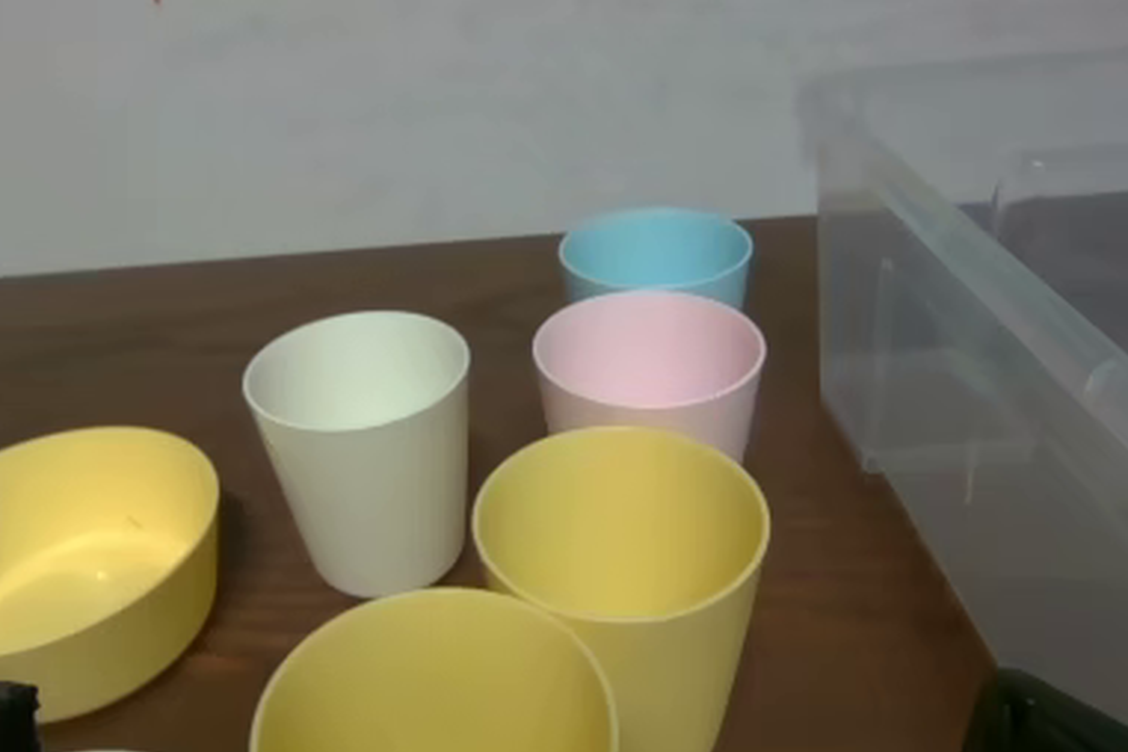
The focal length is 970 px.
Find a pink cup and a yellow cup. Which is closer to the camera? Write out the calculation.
Pink cup: at (649, 356), depth: about 35.5 cm
Yellow cup: at (617, 522), depth: about 29.3 cm
Depths: 29.3 < 35.5
Closer: yellow cup
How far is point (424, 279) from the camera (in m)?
0.57
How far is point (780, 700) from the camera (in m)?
0.29
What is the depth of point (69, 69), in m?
0.56
